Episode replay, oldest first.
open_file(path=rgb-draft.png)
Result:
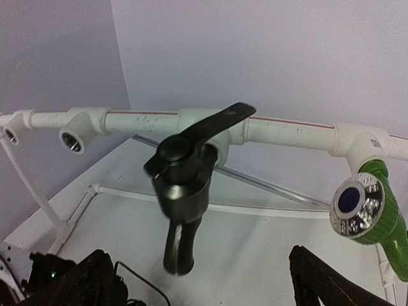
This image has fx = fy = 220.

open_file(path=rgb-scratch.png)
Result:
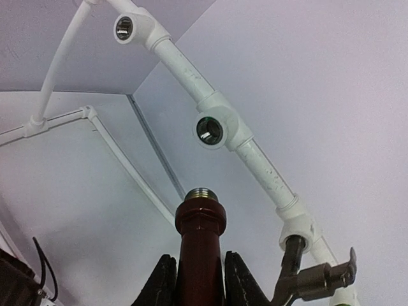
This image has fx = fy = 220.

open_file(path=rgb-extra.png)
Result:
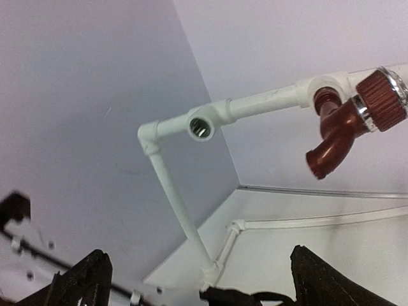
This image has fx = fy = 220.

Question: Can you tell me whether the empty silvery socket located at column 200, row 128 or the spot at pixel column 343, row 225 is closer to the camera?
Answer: Looks like the empty silvery socket located at column 200, row 128.

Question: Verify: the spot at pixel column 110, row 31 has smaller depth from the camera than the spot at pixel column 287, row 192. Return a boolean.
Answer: True

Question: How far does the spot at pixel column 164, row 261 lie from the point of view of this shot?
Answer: Somewhere near 24.3 inches.

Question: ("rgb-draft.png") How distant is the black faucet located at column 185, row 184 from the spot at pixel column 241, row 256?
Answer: I get 17.2 inches.

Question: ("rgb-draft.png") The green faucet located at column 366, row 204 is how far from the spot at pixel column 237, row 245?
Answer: roughly 18.2 inches

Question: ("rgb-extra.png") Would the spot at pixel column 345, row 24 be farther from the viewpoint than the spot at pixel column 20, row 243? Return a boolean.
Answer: True

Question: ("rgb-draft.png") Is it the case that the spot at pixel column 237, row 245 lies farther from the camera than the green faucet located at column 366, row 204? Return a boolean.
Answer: True

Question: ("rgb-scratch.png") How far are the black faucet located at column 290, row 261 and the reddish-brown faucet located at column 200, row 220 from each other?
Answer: Around 5.3 inches, point to point.

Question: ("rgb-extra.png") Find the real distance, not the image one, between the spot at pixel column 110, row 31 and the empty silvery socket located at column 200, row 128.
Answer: They're about 19.3 inches apart.

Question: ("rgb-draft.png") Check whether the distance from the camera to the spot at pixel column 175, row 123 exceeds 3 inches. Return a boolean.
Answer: True

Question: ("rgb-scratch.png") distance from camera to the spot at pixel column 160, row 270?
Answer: Approximately 3.0 inches.

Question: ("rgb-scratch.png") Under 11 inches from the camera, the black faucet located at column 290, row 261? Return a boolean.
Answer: True

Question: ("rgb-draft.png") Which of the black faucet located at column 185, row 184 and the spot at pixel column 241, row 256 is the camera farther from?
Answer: The spot at pixel column 241, row 256 is more distant.

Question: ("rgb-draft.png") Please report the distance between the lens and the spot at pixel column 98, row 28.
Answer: The spot at pixel column 98, row 28 sits about 24.8 inches away.

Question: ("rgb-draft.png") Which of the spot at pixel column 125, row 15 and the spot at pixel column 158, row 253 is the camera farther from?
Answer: It would be the spot at pixel column 125, row 15.

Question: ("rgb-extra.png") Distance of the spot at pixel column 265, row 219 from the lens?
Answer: 25.1 inches or so.

